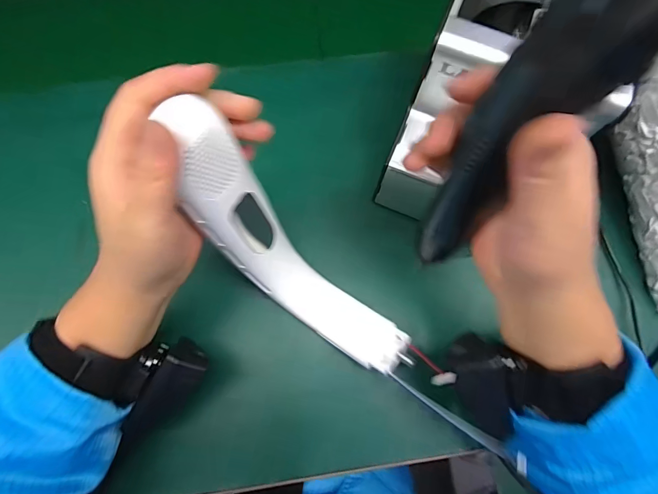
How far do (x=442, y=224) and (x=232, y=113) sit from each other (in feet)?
0.469

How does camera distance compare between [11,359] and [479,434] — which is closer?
[11,359]

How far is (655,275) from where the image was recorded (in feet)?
1.130

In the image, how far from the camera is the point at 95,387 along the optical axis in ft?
0.785

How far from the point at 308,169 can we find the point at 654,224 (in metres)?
0.311

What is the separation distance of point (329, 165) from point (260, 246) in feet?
0.437

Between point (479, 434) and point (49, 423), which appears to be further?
point (479, 434)

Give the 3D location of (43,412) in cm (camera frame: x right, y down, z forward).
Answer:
(-16.3, 9.4, 22.2)

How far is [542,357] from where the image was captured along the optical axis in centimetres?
23.1

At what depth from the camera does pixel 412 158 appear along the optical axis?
0.698ft

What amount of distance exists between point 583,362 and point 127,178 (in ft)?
0.873

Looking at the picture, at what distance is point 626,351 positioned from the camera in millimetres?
228

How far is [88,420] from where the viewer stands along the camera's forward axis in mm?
233

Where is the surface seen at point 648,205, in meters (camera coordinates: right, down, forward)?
(0.277, -0.036, 0.337)

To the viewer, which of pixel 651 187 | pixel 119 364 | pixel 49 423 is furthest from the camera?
pixel 651 187

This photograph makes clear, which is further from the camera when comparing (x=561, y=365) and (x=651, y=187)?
(x=651, y=187)

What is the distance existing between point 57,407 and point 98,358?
0.032 m

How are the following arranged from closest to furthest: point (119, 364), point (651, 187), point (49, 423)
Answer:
point (49, 423) → point (119, 364) → point (651, 187)

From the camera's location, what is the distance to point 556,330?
0.218m

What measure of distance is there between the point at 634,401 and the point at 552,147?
0.163 m

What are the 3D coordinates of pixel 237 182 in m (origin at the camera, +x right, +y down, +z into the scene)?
(-0.058, -0.041, 0.244)

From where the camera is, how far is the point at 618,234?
36.5 centimetres

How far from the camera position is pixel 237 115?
0.230 meters
